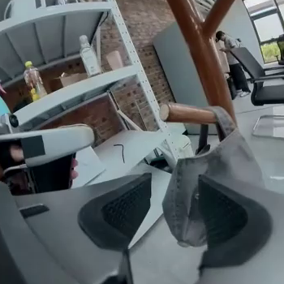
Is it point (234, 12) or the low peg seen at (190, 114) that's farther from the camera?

point (234, 12)

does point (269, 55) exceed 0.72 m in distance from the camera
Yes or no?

yes

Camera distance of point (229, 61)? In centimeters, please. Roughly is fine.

170 cm

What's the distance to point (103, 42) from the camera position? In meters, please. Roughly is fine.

1.03 m

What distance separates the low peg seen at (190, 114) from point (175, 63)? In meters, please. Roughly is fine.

1.44 m

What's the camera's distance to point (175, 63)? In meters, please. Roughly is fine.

1.20 m

